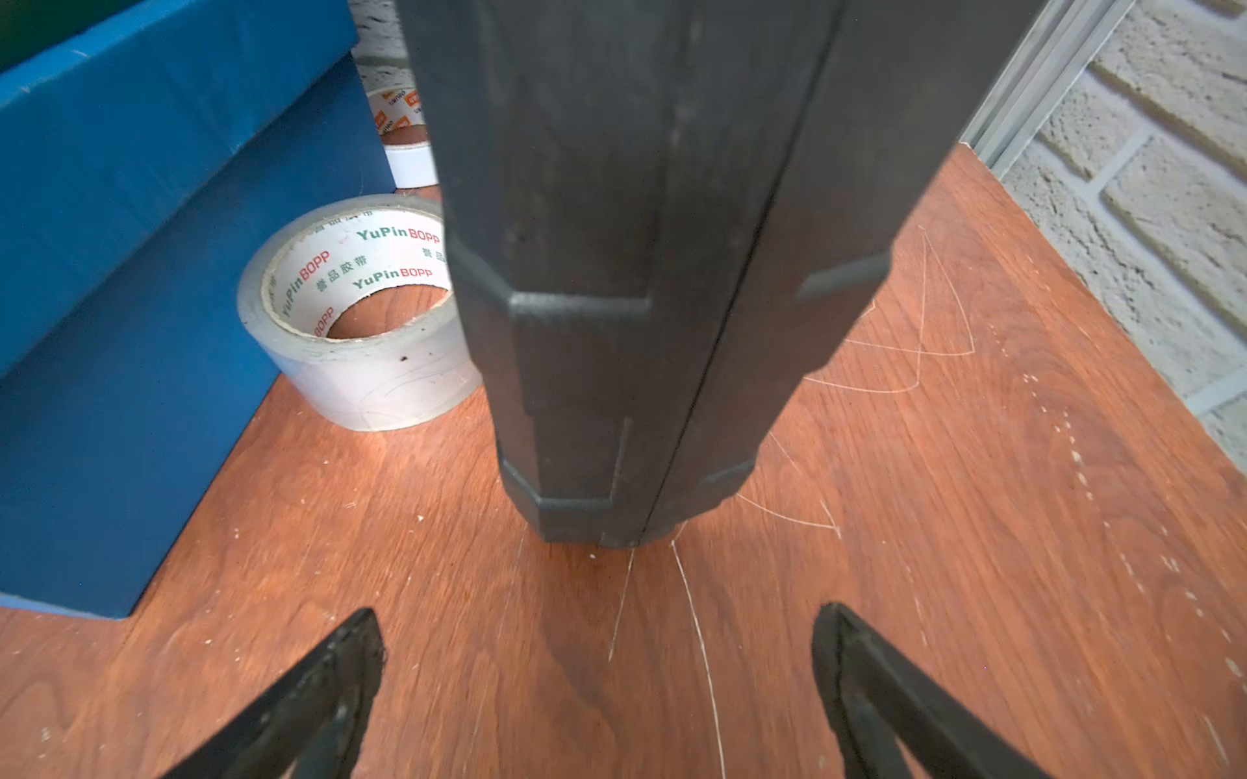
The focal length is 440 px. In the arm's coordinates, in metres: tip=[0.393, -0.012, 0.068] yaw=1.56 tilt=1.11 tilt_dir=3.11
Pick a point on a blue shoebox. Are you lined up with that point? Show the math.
Blue shoebox: at (188, 125)
Spot straight below the gripper: (600, 667)
Gap right in the picture ≈ -0.143 m
Gap up in the picture ≈ 0.133 m
Picture right, in the arm's axes = (cos(yaw), sin(yaw)) = (cos(1.56), sin(1.56)) = (0.011, 1.000)
Picture up, in the arm's axes = (-sin(yaw), cos(yaw)) = (-1.000, 0.011)
Move = gap right * picture right + gap up * picture up = -0.143 * (0.011, 1.000) + 0.133 * (-1.000, 0.011) = (-0.135, -0.142) m
Goal = tip + move = (0.393, -0.012) + (-0.135, -0.142) = (0.258, -0.154) m
Length of the move = sqrt((-0.135)^2 + (-0.142)^2) = 0.196 m
Lined up (within 0.02 m)? 0.196 >= 0.02, so no
